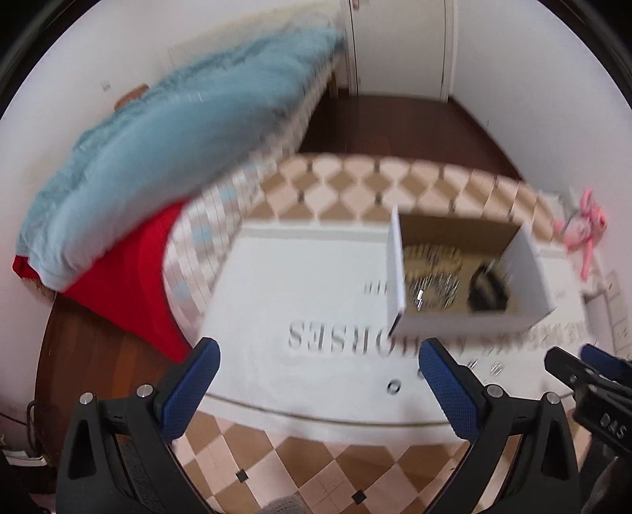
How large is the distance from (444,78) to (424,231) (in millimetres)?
2264

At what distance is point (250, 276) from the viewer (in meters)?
0.306

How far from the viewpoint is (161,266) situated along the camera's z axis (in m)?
0.288

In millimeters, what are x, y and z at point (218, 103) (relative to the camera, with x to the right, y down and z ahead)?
(-175, -292, 331)

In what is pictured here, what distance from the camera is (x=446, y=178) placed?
0.368m

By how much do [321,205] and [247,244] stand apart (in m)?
0.125

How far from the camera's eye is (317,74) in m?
0.773

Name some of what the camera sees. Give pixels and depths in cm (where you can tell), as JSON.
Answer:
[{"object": "puffy light-blue quilt", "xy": [170, 146], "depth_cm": 28.5}, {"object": "white cardboard box", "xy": [454, 328], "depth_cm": 20.8}, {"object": "red sheet", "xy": [130, 285], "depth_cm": 29.6}, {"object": "white door", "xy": [399, 44]}, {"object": "small black ring", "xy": [394, 386]}]

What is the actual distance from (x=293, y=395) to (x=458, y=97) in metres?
2.361

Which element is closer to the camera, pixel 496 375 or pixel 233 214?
pixel 496 375

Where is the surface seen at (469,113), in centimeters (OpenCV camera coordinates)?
(119.7, -122.1, 133.3)

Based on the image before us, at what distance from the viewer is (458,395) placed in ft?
0.224

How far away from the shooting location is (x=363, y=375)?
0.226 meters

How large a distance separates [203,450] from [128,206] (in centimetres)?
33.0

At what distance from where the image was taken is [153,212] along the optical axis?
0.302 meters

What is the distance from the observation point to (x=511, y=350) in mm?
208

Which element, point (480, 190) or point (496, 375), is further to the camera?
point (480, 190)
